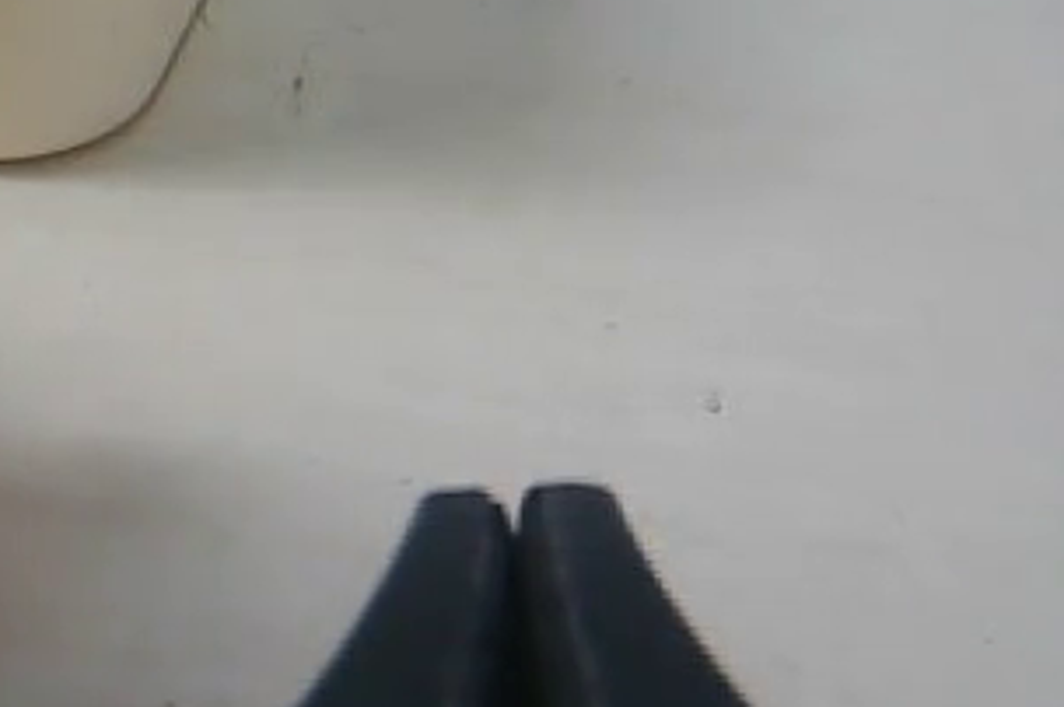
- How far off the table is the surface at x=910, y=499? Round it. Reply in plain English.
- It's 0 cm up.
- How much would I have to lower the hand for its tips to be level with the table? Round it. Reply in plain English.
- The tips are 19 cm up.
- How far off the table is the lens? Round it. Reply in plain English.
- The camera is at 28 cm.
